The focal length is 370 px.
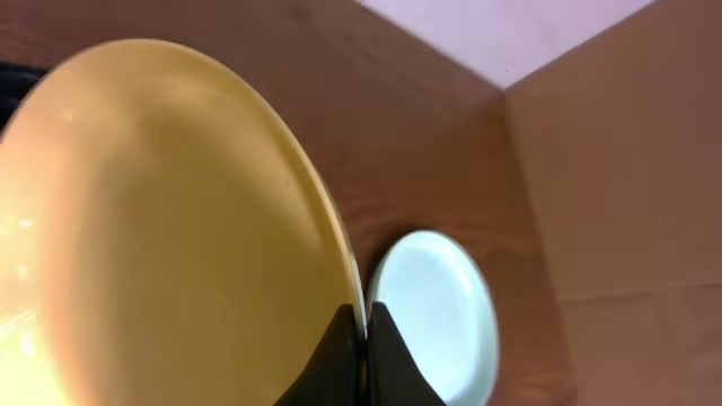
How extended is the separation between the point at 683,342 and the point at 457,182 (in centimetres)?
32.8

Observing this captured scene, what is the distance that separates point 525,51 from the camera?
1.951 feet

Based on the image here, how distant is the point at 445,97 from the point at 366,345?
0.526 metres

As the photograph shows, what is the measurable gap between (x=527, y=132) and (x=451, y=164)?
0.214 metres

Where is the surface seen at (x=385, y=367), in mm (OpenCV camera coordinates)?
(5, 29, 64)

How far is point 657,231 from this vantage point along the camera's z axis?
46.6cm

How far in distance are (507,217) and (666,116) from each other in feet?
0.771

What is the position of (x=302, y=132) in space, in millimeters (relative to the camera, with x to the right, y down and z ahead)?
(-55, -69, 366)

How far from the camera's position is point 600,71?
1.778ft

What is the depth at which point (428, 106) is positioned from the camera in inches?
20.24

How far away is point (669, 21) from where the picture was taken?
480mm

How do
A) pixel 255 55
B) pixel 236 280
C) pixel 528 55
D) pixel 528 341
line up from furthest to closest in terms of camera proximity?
pixel 528 55 → pixel 528 341 → pixel 255 55 → pixel 236 280

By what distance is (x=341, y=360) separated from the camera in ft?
0.225

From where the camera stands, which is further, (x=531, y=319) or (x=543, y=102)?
(x=543, y=102)

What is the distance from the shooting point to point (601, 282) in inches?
20.08

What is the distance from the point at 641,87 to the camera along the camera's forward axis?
0.498m

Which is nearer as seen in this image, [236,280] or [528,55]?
[236,280]
